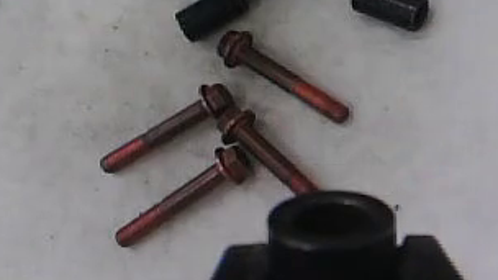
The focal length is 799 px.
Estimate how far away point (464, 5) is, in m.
0.37
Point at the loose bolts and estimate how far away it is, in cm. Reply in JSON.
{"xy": [286, 76], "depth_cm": 38.2}
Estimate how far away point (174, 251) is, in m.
0.38
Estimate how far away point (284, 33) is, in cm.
39.7
